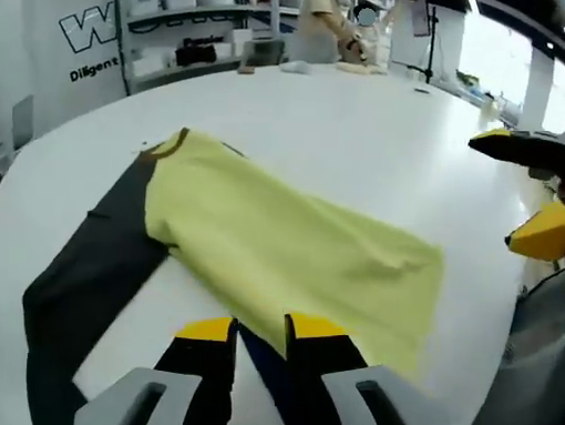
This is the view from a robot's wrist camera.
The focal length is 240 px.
Is it the spot at x=397, y=204 or the spot at x=186, y=123 that's closer to the camera?
Answer: the spot at x=397, y=204
What's the distance to the spot at x=217, y=30 from the camera position?
Answer: 81.5in
Which is farther from the spot the photo was taken from, the spot at x=228, y=63 or the spot at x=109, y=138?
Answer: the spot at x=228, y=63
At what distance from the camera does the spot at x=183, y=313 appear?
Answer: 6.3in
Compute the depth of the spot at x=340, y=260 in camera coordinates.
Answer: 7.8in
